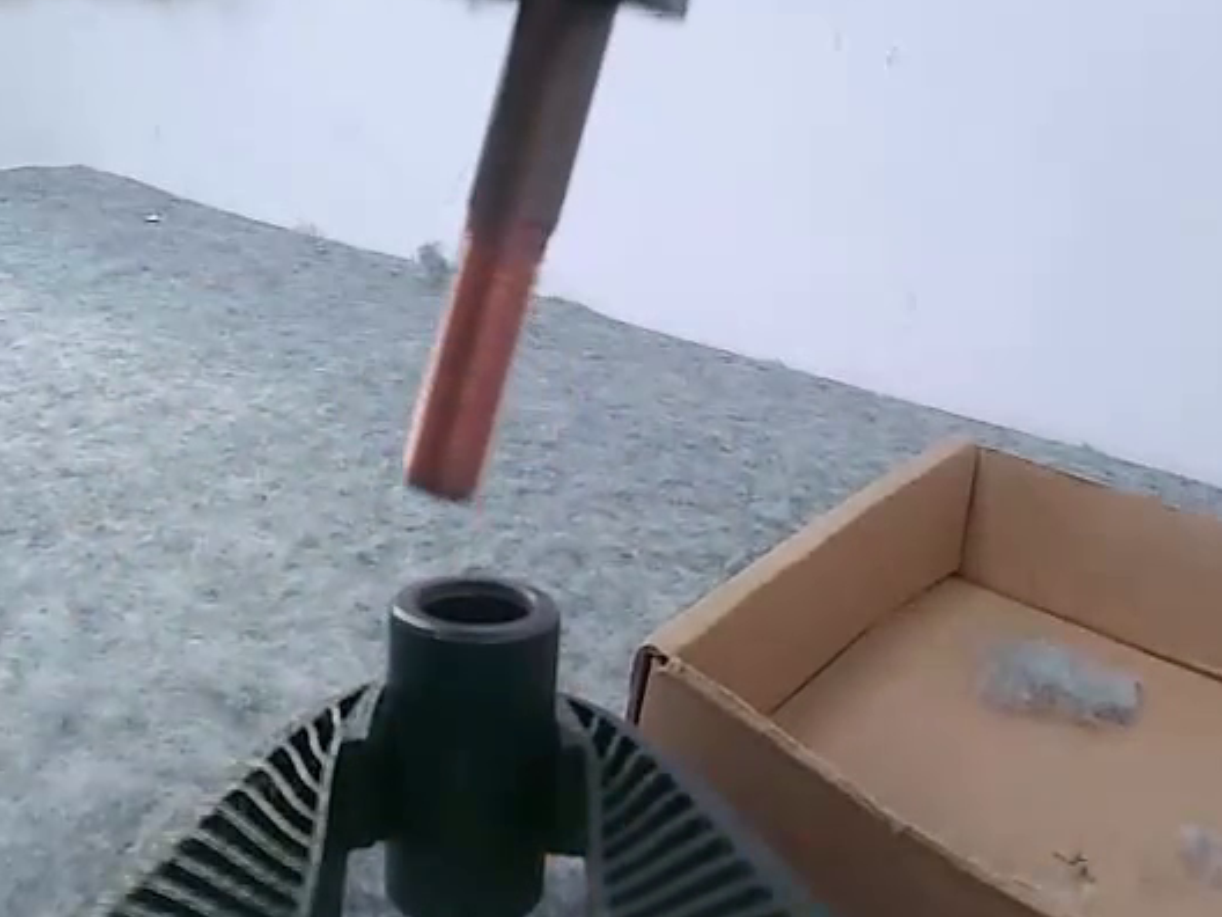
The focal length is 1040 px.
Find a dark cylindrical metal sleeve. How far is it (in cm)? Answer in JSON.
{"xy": [470, 737], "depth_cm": 10.8}
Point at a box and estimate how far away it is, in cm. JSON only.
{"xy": [1040, 867], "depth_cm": 20.1}
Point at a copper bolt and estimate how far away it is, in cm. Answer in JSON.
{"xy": [563, 31], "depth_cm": 9.4}
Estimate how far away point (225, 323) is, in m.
0.434
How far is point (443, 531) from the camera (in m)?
0.297
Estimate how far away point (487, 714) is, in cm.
10.7
